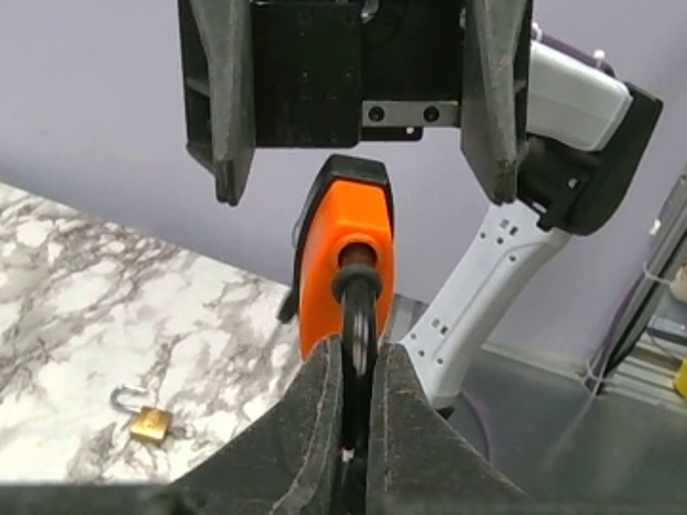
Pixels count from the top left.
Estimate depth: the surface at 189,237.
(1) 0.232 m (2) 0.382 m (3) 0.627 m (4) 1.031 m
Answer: 4
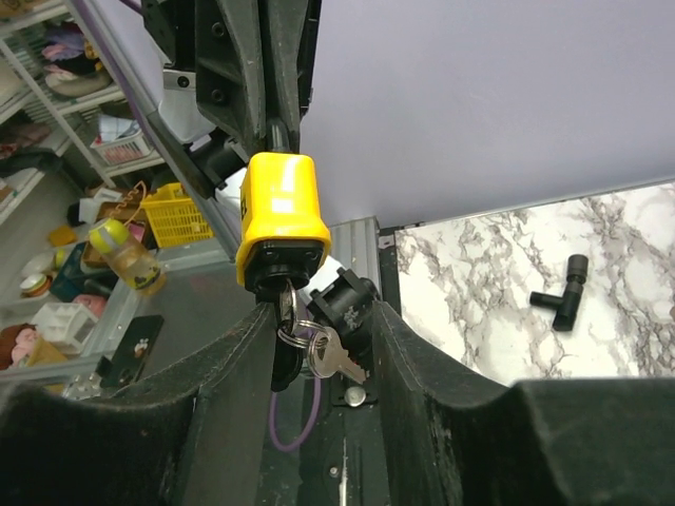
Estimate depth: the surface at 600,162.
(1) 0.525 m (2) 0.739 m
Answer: 2
